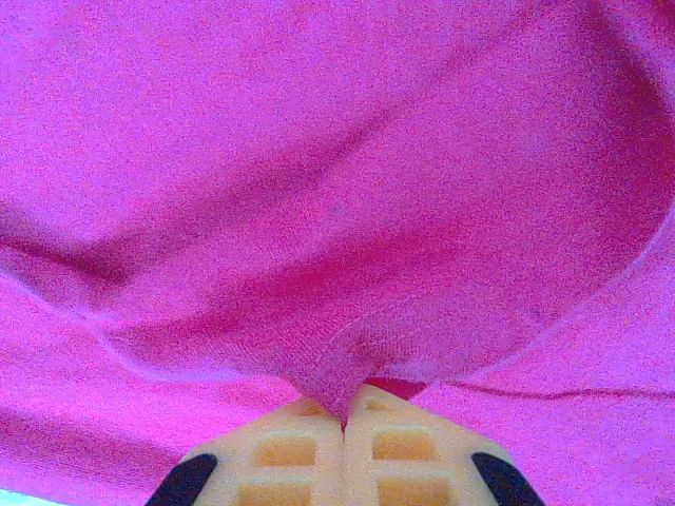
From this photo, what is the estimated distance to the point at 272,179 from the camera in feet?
0.361

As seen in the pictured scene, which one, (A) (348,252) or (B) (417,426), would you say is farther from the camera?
(A) (348,252)

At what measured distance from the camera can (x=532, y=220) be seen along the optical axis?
10.7 centimetres

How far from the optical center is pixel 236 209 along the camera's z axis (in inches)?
4.46

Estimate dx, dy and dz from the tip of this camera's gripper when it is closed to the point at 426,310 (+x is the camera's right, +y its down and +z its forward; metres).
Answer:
(0.022, -0.021, 0.014)

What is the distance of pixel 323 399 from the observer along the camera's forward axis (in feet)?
0.275

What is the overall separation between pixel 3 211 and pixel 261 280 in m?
0.078

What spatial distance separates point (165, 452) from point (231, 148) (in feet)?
0.362

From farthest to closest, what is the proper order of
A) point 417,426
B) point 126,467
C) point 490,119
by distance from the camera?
point 126,467
point 490,119
point 417,426

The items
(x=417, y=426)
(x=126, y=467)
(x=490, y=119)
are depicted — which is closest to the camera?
(x=417, y=426)

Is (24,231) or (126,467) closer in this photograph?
(24,231)

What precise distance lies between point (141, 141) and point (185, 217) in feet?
0.077

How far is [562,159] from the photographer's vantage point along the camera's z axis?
0.103 meters

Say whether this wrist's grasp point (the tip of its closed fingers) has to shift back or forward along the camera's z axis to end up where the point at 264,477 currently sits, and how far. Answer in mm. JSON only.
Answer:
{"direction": "back", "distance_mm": 34}

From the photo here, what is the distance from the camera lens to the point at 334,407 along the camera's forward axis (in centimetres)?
8.0

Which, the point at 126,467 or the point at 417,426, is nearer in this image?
the point at 417,426

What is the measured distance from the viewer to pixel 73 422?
0.144 metres

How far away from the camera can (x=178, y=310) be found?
0.117 m

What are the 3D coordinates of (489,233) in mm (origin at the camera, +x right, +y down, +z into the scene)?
(40, -5, 109)

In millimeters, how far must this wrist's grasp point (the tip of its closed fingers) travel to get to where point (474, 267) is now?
50

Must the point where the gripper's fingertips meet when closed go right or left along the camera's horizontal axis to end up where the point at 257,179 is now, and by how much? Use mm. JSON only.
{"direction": "left", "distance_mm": 23}

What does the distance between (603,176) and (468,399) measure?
72 mm

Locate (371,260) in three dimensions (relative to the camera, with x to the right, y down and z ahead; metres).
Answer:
(0.009, 0.002, 0.112)

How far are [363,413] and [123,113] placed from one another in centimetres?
9.8

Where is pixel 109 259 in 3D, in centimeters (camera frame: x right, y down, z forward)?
(-6.7, 0.2, 12.0)

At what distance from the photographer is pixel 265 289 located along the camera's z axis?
0.374 ft

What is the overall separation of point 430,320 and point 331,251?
0.104ft
